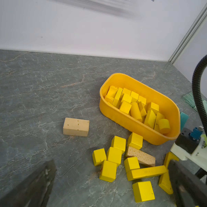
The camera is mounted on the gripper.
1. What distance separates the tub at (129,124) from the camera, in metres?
Close to 0.31 metres.
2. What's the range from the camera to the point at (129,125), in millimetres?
Close to 318 millimetres.
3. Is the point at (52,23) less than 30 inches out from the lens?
yes
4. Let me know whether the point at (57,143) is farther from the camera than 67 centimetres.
no
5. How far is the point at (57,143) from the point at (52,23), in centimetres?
It's about 42 centimetres.
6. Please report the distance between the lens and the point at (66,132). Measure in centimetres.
Maybe 29 centimetres.
